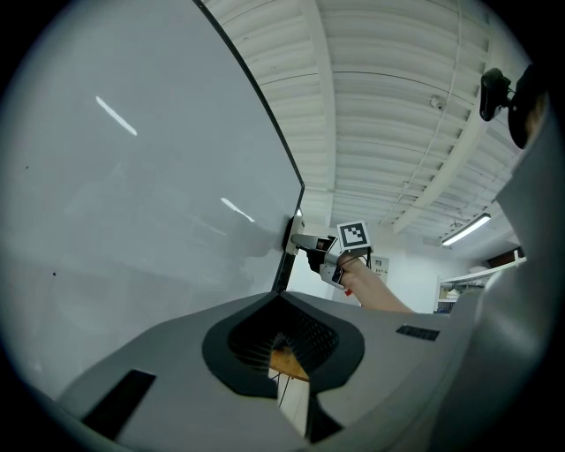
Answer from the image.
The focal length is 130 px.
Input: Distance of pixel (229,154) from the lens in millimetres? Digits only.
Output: 200
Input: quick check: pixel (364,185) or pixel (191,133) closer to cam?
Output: pixel (191,133)
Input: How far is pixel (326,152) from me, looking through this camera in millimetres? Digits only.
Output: 1616
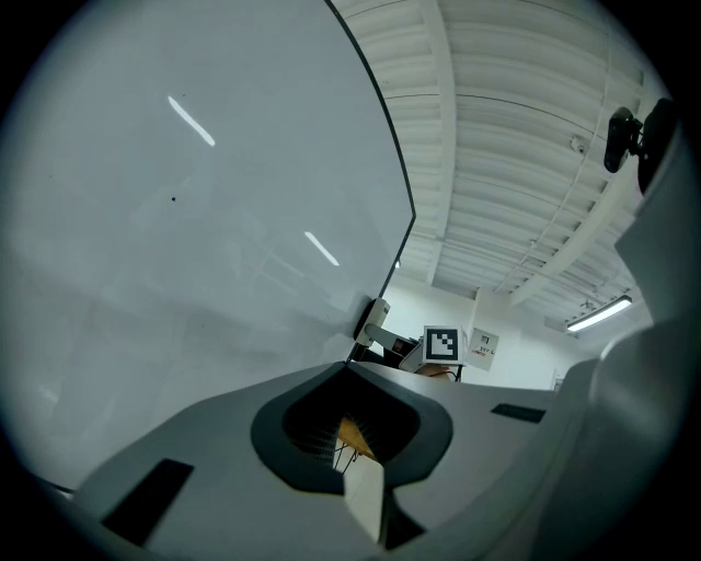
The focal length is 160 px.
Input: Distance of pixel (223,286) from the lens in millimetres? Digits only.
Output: 146
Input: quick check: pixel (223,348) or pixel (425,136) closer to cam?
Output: pixel (223,348)
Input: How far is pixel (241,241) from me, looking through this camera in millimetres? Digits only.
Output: 151
